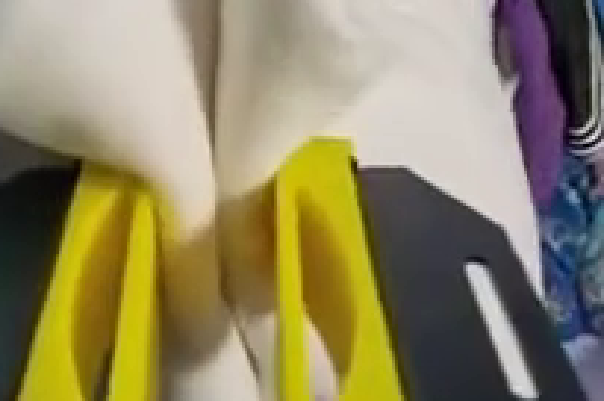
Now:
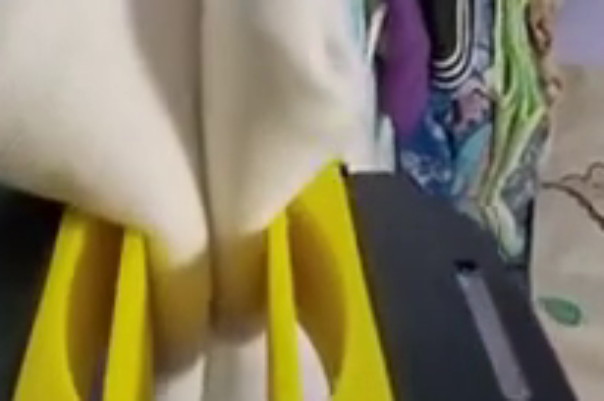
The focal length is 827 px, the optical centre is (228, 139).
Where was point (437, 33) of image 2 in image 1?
[572, 99]
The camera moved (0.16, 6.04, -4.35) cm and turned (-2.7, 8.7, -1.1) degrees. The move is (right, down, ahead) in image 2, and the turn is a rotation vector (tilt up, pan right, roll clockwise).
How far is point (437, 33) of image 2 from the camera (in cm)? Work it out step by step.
Match in image 1: (572, 99)
Lens distortion: too large to triangulate
Depth: about 126.5 cm
